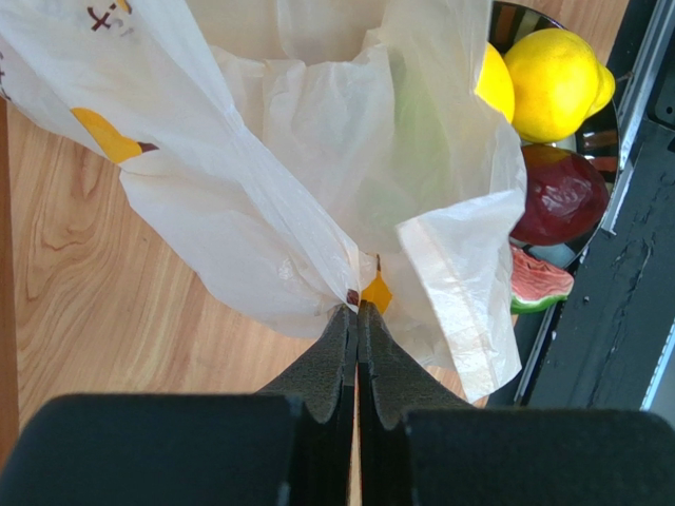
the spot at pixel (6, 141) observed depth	32 cm
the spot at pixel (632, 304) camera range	40 cm
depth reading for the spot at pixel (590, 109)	31 cm
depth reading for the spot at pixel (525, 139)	33 cm
